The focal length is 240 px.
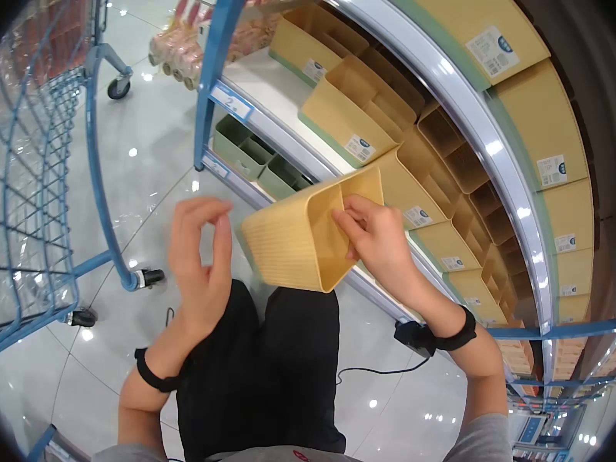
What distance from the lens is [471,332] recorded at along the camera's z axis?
8.19 inches

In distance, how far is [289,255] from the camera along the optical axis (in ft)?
0.732

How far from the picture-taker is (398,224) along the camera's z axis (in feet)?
0.726

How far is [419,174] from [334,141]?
167mm

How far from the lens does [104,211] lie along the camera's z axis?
1.137 feet

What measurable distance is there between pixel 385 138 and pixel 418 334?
287 mm

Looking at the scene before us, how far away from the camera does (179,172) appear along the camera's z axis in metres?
0.677

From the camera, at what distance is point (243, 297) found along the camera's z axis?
550mm

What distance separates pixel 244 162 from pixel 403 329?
19.86 inches

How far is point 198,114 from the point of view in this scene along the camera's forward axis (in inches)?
16.74

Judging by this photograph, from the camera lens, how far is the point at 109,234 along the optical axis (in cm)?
36.3

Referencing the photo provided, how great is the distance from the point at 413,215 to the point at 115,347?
0.850 metres

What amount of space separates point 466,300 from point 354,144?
19.79 inches

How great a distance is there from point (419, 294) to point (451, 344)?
3.92 inches

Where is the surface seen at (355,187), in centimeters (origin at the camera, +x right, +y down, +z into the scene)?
(6.7, -6.1, 32.9)

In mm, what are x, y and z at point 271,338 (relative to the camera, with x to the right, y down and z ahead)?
(-75, 221, 450)

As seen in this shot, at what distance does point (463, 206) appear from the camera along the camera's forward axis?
41.4 cm

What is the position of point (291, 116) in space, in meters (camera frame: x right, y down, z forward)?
(-0.029, -0.204, 0.389)
